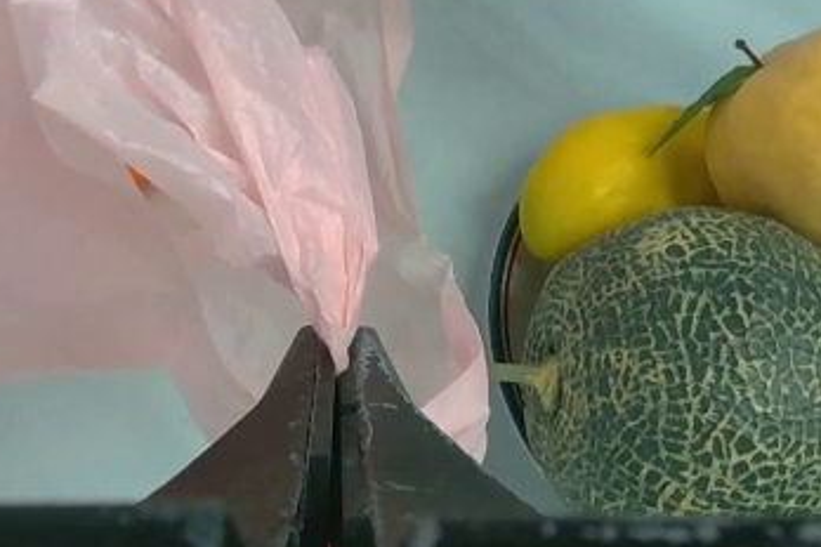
remaining stroke from fingertips to the melon - 6.4 centimeters.
remaining stroke from fingertips to the plastic bag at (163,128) - 2.6 centimeters.
the plastic bag sideways correction - Left 2.7 centimeters.
TCP lateral offset to the melon - Right 10.9 centimeters.
